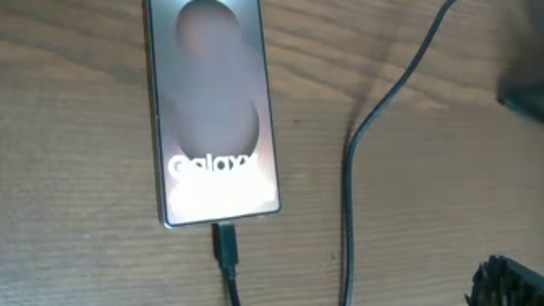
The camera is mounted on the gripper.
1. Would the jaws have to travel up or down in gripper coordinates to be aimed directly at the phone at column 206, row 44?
Down
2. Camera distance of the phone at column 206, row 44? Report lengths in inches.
12.7 inches
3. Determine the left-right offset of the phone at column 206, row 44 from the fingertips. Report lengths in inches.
Left by 0.3 inches
